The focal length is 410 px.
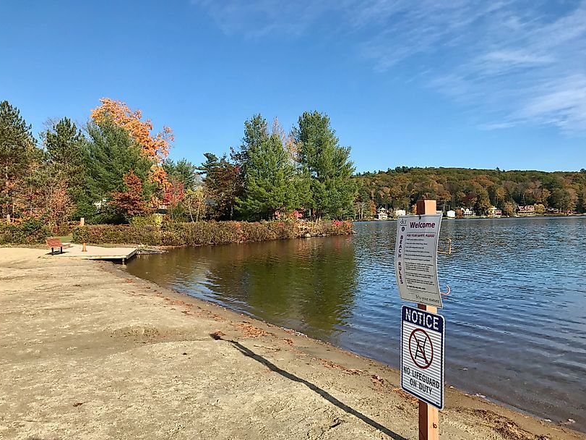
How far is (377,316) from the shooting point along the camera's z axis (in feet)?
35.6

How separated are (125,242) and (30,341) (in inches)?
1104

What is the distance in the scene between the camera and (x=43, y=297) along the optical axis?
10.9m

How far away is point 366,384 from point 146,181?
1491 inches

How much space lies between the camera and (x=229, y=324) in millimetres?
8919

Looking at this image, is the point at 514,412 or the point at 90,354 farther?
the point at 90,354

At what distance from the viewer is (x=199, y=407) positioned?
14.3 feet

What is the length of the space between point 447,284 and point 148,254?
69.7ft

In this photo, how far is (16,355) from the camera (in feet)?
19.8

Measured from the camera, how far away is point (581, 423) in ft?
16.6

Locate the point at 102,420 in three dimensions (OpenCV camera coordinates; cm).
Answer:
(-186, 196, 397)

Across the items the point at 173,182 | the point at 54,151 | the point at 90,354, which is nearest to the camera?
the point at 90,354

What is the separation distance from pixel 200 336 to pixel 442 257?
18.9 metres

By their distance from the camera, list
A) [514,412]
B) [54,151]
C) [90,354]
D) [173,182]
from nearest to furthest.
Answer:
[514,412] → [90,354] → [54,151] → [173,182]

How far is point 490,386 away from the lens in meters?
6.29

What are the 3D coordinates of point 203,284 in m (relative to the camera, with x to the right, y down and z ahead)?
(-3.67, 2.65, 16.64)

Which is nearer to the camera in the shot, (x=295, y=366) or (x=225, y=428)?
(x=225, y=428)

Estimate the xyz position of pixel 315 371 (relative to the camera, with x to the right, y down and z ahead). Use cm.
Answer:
(32, 216, 580)

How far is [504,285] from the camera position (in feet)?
49.6

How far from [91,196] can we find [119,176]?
338 cm

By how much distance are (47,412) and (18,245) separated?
2935cm

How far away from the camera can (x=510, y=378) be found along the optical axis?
260 inches

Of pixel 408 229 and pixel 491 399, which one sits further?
pixel 491 399
